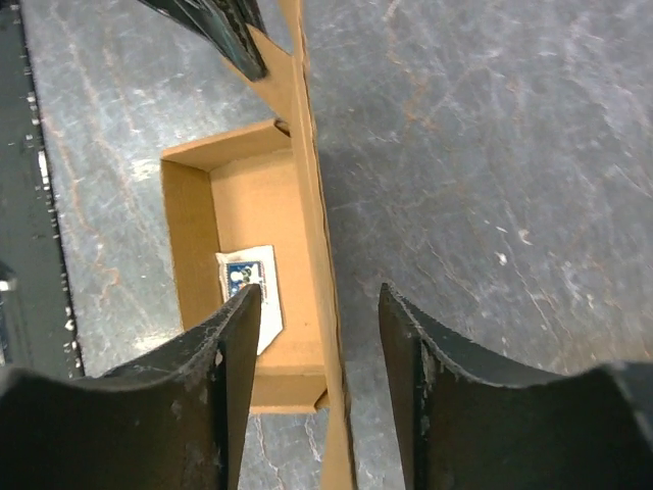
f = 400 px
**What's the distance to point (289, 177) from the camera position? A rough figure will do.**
29 cm

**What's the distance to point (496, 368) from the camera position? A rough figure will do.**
7 cm

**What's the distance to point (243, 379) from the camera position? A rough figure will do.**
12 cm

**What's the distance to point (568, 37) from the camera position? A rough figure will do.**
31 cm

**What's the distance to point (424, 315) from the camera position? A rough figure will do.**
11 cm

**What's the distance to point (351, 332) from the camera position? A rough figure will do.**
32 cm

